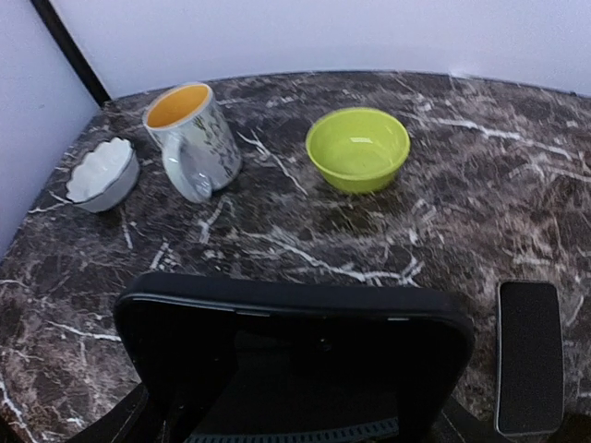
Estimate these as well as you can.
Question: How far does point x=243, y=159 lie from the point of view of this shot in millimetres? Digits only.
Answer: 428

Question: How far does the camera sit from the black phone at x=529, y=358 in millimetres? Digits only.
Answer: 207

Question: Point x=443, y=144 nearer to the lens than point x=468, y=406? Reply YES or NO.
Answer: NO

